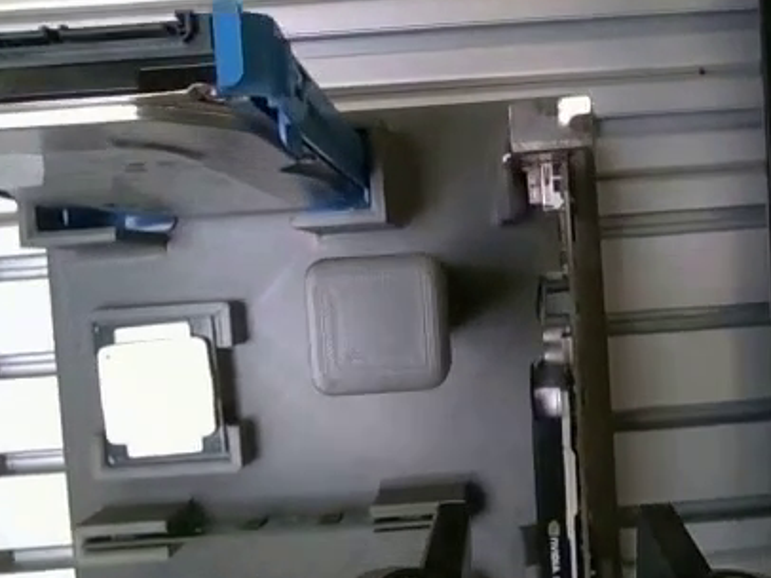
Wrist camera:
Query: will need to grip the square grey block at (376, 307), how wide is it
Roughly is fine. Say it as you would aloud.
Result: Three centimetres.
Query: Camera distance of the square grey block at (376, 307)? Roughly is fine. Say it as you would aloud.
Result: Sixteen centimetres.
